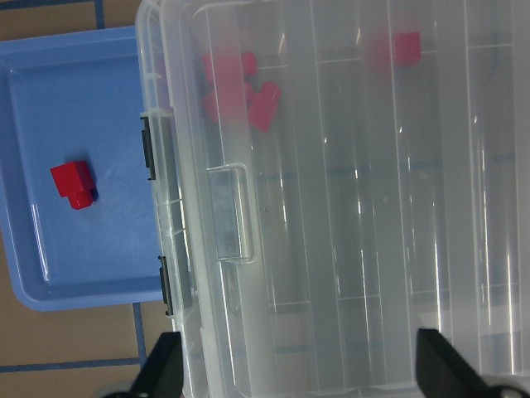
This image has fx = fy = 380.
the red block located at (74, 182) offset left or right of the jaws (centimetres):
24.6 left
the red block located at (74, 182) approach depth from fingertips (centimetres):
30.6
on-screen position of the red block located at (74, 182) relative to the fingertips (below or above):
above
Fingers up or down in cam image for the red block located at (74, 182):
up
